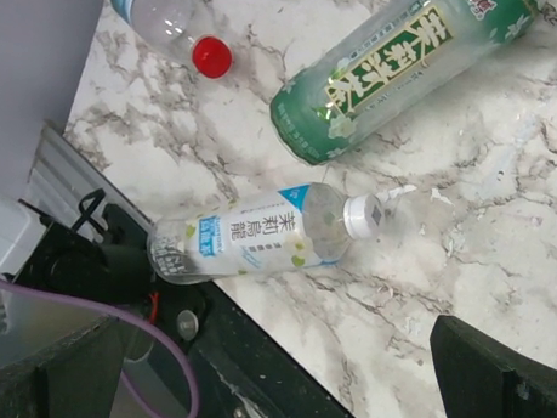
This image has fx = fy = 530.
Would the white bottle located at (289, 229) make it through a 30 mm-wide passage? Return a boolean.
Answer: False
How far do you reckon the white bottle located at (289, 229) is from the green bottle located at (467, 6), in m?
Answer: 0.173
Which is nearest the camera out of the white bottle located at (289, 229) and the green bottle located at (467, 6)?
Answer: green bottle
